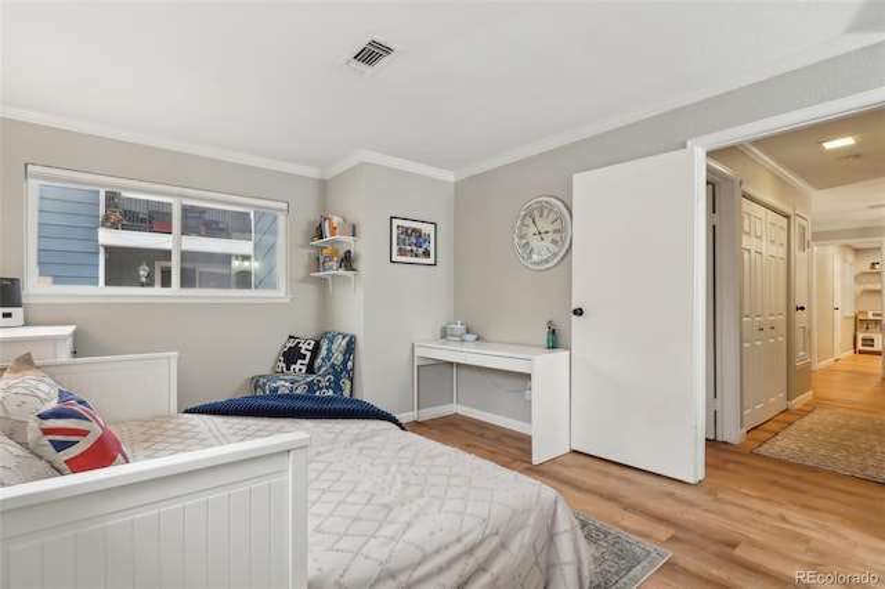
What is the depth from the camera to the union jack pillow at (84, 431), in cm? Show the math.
Edge pixels: (56, 394), (129, 461)
Real size parallel to the image plane: about 25.6 cm
Size in pixels = sqrt((129 - 56)^2 + (461 - 394)^2) = 99 px
Focal length: about 430 px
Distance = focal length * real size / size in pixels = 430 * 25.6 / 99 = 111.2 cm
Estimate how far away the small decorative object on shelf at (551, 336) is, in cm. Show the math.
Edge pixels: (551, 319), (552, 349)
Real size parallel to the image plane: about 23.4 cm
Size in pixels = sqrt((552 - 551)^2 + (349 - 319)^2) = 30 px
Distance = focal length * real size / size in pixels = 430 * 23.4 / 30 = 335.4 cm
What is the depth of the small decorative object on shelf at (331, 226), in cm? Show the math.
Edge pixels: (314, 228), (355, 225)
Real size parallel to the image plane: about 36.9 cm
Size in pixels = sqrt((355 - 314)^2 + (228 - 225)^2) = 41 px
Distance = focal length * real size / size in pixels = 430 * 36.9 / 41 = 387.0 cm
